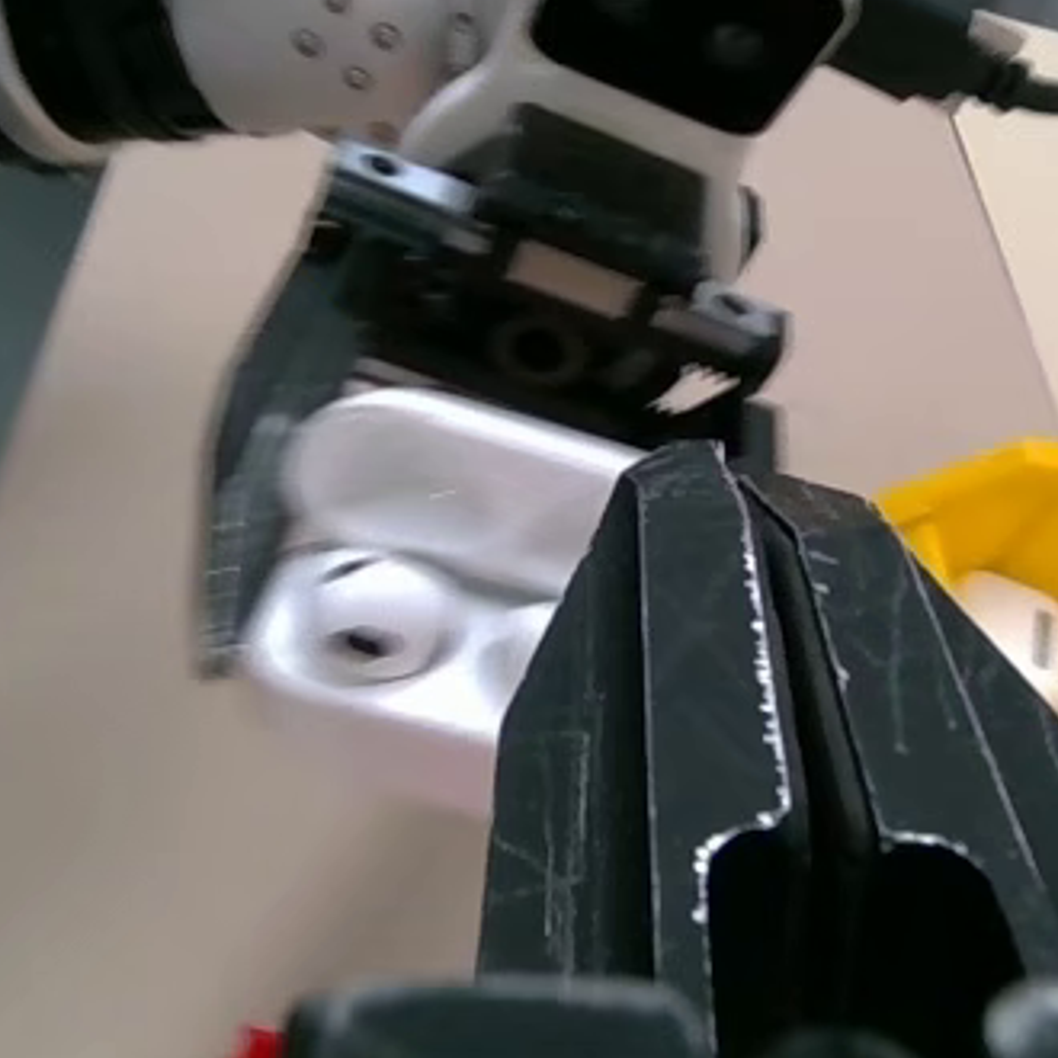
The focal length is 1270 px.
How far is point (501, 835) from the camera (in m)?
0.062
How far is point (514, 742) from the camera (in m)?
0.066
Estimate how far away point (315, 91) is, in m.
0.282
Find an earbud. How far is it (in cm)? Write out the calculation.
Location: (379, 607)
Edge pixels: (309, 615), (456, 615)
Apparent span = 456 - 309 = 147 px
Real span ≈ 1.6 cm
Distance from the camera = focal length · real span / apparent span = 1270 · 1.6 / 147 = 13.8 cm
